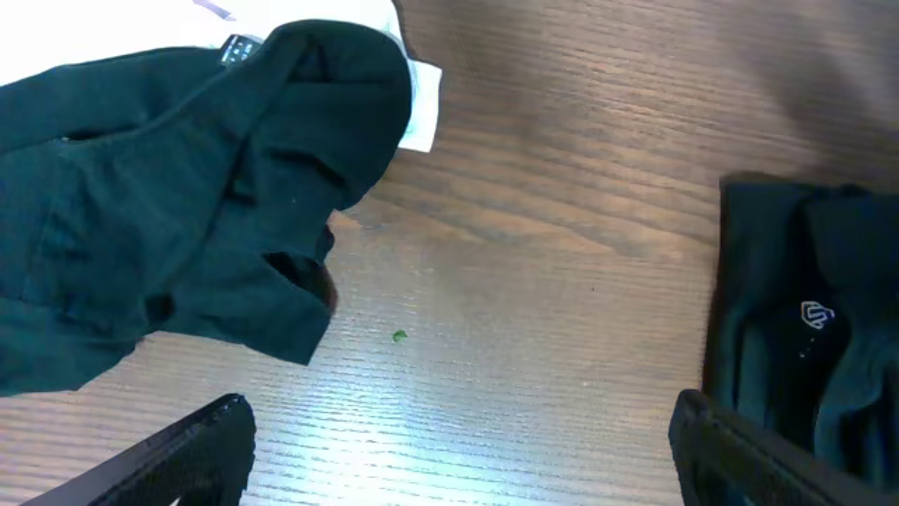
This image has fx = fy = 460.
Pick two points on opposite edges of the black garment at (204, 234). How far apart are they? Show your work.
Real size ≈ 15.5 cm
Edges: (183, 48), (216, 337)
Size in the image = √((216 - 183)² + (337 - 48)²) = 291 px
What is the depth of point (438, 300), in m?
0.281
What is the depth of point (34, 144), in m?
0.209
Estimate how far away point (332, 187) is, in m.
0.253
